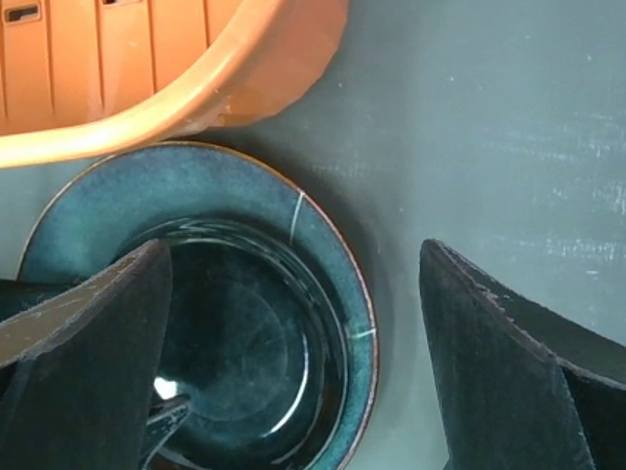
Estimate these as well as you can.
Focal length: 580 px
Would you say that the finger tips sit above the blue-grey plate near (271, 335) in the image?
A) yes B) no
A
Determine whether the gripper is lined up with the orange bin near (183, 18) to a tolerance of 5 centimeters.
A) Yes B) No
B
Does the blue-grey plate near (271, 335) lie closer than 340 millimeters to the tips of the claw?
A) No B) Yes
B
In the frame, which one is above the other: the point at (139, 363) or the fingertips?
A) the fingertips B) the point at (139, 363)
A
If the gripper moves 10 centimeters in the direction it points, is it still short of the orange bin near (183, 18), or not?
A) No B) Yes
B
